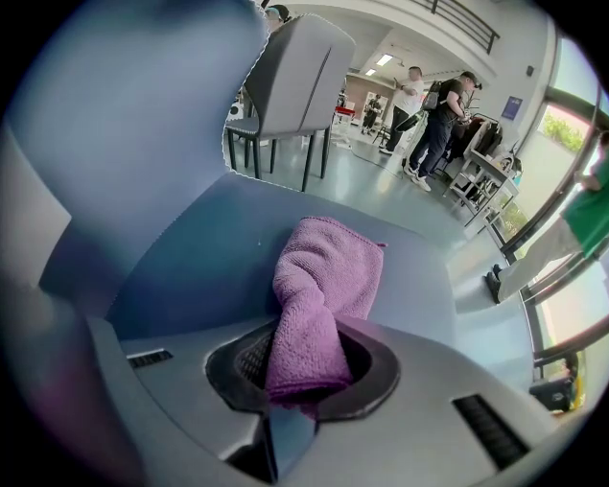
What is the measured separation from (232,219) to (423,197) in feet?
6.05

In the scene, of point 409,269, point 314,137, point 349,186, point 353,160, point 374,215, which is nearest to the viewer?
point 409,269

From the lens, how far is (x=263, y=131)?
404 millimetres

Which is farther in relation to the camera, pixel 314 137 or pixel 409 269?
pixel 314 137

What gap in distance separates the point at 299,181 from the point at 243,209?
94.9cm

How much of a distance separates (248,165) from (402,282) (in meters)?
1.33

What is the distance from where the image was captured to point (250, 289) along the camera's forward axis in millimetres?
123

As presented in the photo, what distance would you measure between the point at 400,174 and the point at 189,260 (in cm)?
213.4

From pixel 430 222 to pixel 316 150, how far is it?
1404 millimetres

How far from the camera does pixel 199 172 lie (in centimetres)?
15.6

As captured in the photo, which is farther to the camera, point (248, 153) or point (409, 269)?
point (248, 153)

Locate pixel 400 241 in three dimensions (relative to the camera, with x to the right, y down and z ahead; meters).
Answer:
(0.135, -0.003, 0.182)

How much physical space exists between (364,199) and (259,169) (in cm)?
78.0

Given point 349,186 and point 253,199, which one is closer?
point 253,199

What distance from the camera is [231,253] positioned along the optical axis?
136 millimetres

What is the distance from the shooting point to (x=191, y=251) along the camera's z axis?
0.420 feet

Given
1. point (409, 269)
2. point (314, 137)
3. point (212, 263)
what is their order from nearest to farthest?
point (212, 263), point (409, 269), point (314, 137)

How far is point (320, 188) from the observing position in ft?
3.31

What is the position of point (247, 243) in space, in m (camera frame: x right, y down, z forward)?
(-0.059, 0.001, 0.145)

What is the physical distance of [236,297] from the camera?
117 millimetres

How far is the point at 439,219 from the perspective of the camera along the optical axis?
1.09 m

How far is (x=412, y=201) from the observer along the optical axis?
3.789 feet

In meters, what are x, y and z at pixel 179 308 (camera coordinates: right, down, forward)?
(-0.113, 0.059, 0.102)
